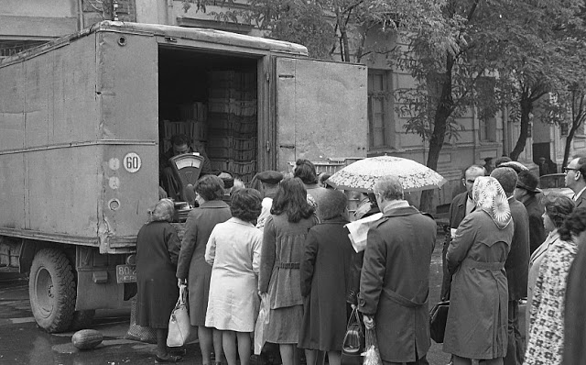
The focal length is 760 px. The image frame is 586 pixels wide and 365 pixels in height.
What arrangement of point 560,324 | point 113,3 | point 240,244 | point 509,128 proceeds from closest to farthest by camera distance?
point 560,324 → point 240,244 → point 113,3 → point 509,128

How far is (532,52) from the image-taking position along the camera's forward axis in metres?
17.0

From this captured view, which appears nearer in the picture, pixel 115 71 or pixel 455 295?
pixel 455 295

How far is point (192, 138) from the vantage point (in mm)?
11609

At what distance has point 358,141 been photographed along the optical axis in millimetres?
10070

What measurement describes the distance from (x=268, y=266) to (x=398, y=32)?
1101cm

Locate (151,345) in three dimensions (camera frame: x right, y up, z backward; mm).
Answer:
(-1595, -1832, -8617)

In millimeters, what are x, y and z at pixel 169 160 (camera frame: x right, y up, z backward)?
(-1618, 283, -10039)

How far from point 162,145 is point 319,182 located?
4206 mm

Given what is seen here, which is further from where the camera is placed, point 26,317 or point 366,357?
point 26,317

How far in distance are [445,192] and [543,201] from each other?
17607mm

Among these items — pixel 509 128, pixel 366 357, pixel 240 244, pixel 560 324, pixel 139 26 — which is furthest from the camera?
pixel 509 128

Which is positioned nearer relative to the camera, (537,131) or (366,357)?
(366,357)

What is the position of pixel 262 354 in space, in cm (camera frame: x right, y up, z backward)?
(-29, -164, -730)

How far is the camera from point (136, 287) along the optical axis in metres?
8.37

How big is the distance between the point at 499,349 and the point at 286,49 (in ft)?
16.3

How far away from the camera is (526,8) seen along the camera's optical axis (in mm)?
17094

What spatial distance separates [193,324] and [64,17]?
10835mm

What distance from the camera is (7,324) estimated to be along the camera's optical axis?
31.7ft

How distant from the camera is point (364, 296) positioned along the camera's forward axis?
561 cm

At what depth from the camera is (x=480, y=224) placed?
5934 mm

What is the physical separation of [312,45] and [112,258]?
713cm

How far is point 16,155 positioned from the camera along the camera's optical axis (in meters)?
9.64
